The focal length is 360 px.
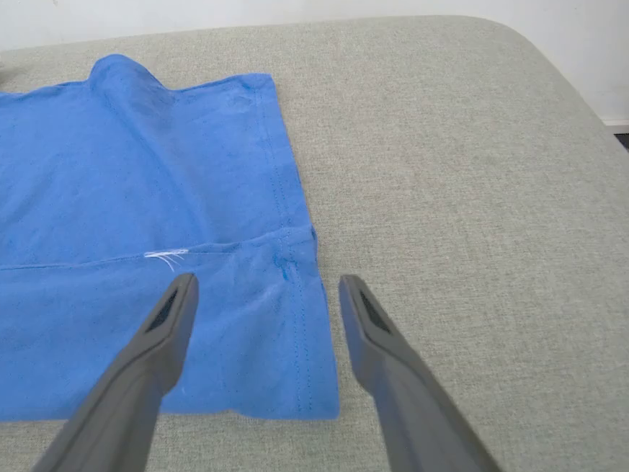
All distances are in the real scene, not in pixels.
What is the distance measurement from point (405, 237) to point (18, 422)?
23.6cm

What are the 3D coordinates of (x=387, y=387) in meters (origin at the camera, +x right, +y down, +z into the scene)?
(0.015, 0.032, 0.077)

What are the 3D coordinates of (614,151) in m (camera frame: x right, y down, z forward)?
(0.232, -0.065, 0.296)

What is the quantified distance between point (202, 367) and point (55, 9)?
0.556m

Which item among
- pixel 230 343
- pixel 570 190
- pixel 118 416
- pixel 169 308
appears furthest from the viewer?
pixel 570 190

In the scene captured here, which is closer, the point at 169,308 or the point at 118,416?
the point at 118,416

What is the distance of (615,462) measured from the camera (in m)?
0.182

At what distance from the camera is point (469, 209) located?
0.788 feet

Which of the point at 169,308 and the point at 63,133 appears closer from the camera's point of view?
the point at 169,308

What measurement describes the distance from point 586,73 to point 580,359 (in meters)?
0.644

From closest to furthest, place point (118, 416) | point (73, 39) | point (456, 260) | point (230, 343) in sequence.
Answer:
point (118, 416) < point (230, 343) < point (456, 260) < point (73, 39)

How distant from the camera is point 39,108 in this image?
0.872 ft

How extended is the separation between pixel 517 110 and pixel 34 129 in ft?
1.273

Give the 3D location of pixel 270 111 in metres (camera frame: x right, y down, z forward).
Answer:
(-0.034, -0.096, 0.272)

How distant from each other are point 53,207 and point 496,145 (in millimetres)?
313

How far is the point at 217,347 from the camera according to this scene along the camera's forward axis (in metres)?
0.176

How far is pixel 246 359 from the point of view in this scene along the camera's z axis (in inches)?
6.89

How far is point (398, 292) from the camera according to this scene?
0.205 m

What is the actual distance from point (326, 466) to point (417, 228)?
0.141 m

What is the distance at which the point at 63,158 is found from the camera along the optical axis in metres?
0.235

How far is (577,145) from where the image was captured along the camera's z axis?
0.293 meters

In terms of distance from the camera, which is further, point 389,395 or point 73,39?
point 73,39

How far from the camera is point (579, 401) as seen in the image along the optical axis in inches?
7.52
